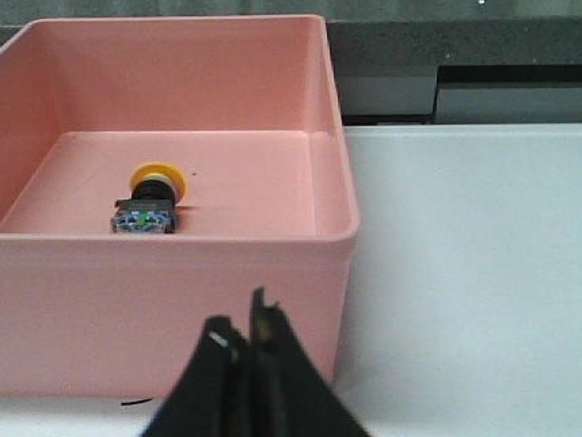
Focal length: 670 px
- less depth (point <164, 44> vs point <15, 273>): point <15, 273>
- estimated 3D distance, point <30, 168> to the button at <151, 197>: 13.5 cm
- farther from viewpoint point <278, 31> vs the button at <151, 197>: point <278, 31>
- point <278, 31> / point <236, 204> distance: 15.1 cm
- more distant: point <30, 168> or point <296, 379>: point <30, 168>
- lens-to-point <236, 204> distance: 47.4 cm
